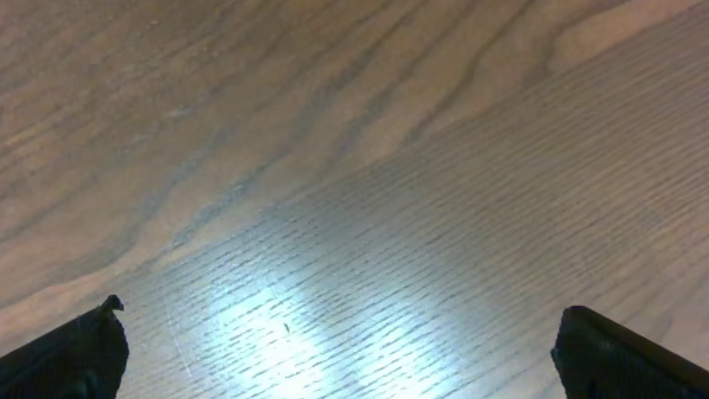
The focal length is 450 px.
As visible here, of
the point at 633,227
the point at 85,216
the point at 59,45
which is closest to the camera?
the point at 59,45

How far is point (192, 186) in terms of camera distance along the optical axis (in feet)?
0.721

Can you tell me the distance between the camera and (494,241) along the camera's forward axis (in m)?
0.243

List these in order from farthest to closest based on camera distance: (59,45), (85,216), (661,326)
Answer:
(661,326)
(85,216)
(59,45)

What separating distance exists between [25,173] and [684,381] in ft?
0.834

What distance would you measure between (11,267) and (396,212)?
198 mm

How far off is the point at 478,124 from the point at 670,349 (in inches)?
7.20

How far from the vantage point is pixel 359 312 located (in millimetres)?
248

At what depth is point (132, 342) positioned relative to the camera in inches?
9.47

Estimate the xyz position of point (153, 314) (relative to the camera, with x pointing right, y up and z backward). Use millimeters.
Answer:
(-107, -61, -237)

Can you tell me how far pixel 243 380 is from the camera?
0.830 feet

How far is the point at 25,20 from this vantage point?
0.191 m

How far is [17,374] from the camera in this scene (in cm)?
6.7

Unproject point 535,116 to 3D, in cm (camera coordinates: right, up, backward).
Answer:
(9.0, 4.2, -22.6)

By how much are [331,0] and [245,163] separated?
8.7cm

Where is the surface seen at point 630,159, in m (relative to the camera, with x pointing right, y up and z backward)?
(0.143, 0.021, -0.237)

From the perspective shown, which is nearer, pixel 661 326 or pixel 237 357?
pixel 237 357

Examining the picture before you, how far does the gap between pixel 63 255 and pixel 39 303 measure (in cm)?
3.1

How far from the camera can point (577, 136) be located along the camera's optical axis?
0.757 ft

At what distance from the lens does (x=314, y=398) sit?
0.261 m

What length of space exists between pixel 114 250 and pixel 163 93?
0.277ft

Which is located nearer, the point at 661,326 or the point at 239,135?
the point at 239,135
